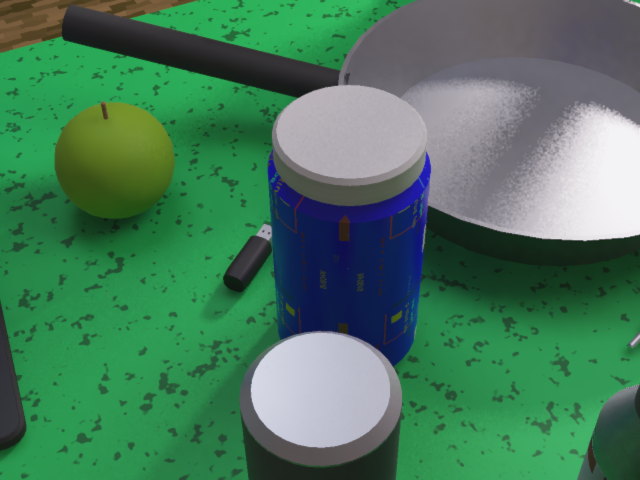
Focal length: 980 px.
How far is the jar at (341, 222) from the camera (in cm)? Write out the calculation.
Actual span ≈ 6.8 cm
Edge pixels: (271, 216), (425, 230)
Span in the image = √((425 − 271)² + (230 − 216)²) = 155 px
Depth = focal length × actual span ÷ span in the image = 980 × 6.8 ÷ 155 = 43.0 cm
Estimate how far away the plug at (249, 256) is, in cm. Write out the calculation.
Actual span ≈ 1.4 cm
Edge pixels: (240, 250), (261, 265)
Span in the image = √((261 − 240)² + (265 − 250)²) = 26 px
Depth = focal length × actual span ÷ span in the image = 980 × 1.4 ÷ 26 = 52.8 cm
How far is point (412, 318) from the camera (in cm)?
47.1
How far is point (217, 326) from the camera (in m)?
0.507
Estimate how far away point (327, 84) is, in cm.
58.0
